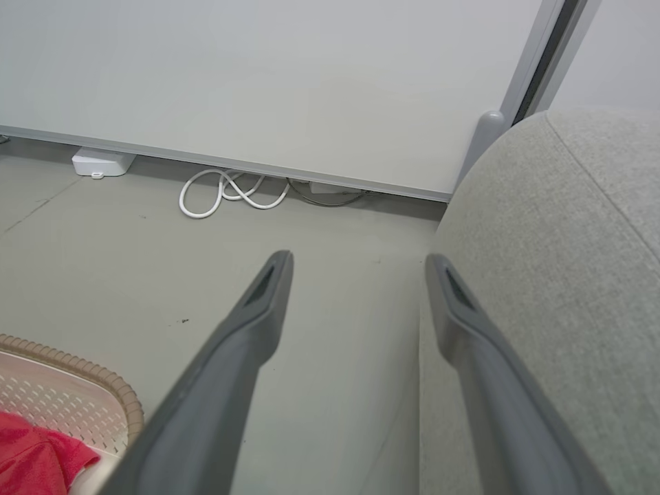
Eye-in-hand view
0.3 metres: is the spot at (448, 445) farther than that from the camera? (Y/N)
N
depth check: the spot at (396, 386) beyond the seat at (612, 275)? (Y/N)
Y
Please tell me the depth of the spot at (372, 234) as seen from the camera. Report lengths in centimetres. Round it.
The camera is 63 centimetres from the spot at (372, 234).
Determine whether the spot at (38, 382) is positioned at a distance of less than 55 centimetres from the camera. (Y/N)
Y
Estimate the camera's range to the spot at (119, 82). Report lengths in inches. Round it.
I'd say 22 inches.
